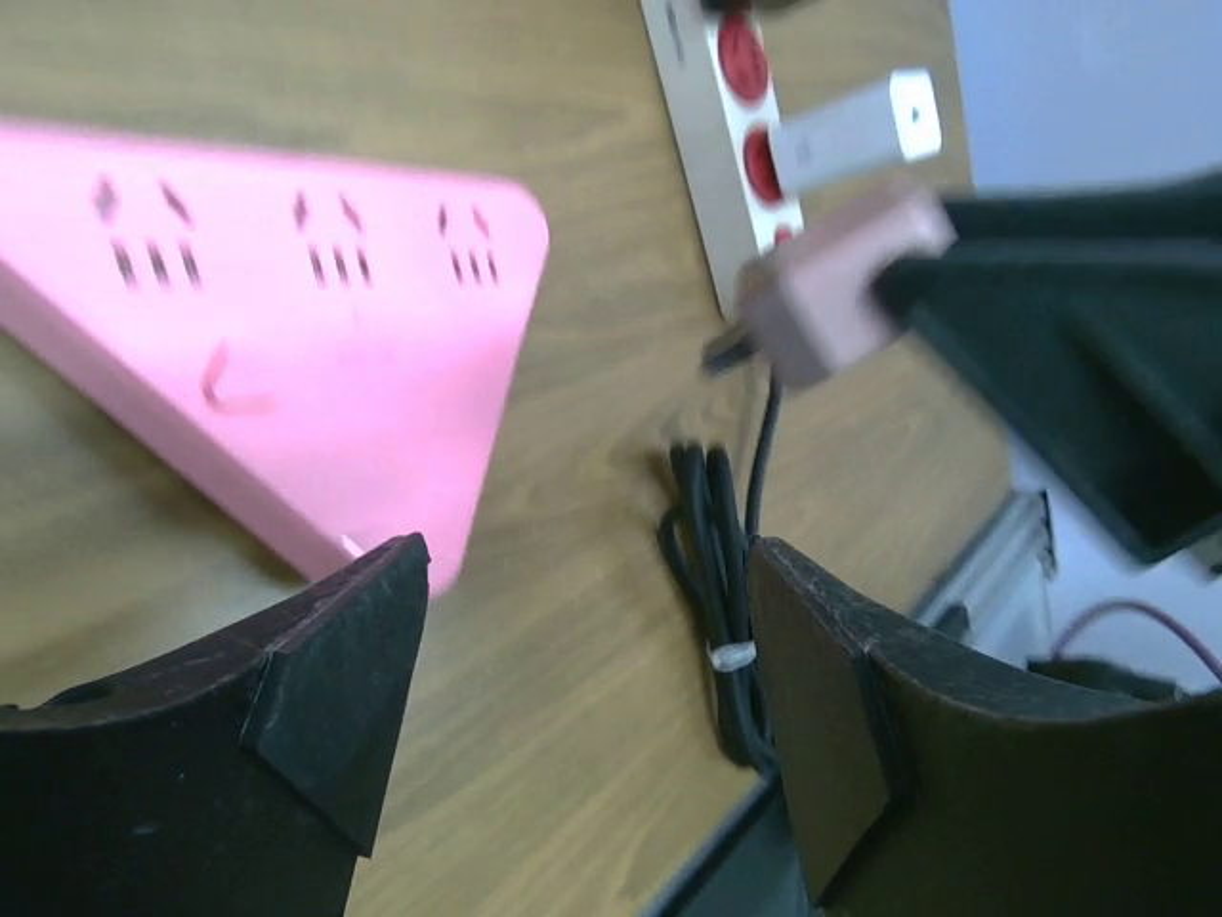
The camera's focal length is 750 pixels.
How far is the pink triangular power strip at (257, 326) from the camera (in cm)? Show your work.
True span ≈ 8.9 cm
Opposite edges: (236, 517), (277, 154)
Span in pixels = √((277 − 236)² + (517 − 154)²) = 365 px
Distance = focal length × true span / span in pixels = 750 × 8.9 / 365 = 18.3 cm
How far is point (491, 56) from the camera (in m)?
0.265
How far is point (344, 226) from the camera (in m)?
0.190
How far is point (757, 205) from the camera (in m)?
0.332
